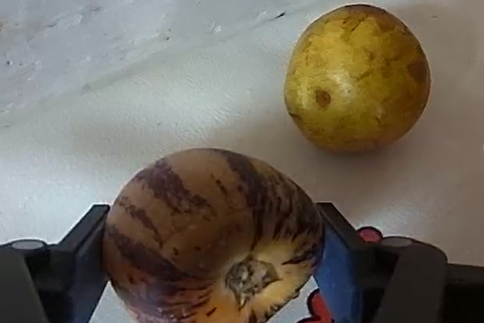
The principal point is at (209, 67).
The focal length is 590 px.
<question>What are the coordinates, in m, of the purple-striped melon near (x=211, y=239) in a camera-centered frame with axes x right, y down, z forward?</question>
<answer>(0.000, 0.033, 0.117)</answer>
